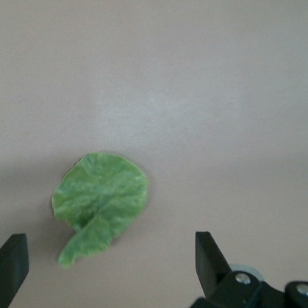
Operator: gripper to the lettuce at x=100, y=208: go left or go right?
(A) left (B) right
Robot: (A) left
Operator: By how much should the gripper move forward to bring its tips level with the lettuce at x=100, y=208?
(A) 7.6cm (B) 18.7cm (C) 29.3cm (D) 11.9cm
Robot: (B) 18.7cm
